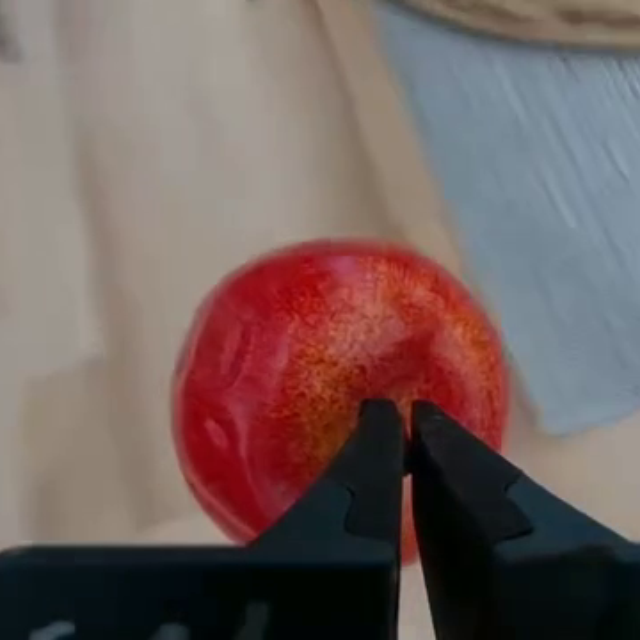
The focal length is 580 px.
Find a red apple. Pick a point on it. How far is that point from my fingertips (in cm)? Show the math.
Where the fingertips would meet: pixel (411, 422), depth ≈ 10.9 cm
Red apple: pixel (342, 322), depth ≈ 11.5 cm
Ahead = object depth - fingertip depth = 11.5 - 10.9 = 0.6 cm
Right of the fingertips ≈ -1.3 cm
Down from the fingertips ≈ -1.9 cm
Straight-line distance = √(ahead² + right² + down²) = √(0.6² + (-1.3)² + (-1.9)²) = 2.4 cm
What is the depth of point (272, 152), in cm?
26.6
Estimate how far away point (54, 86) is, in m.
0.302
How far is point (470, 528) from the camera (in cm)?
6.6
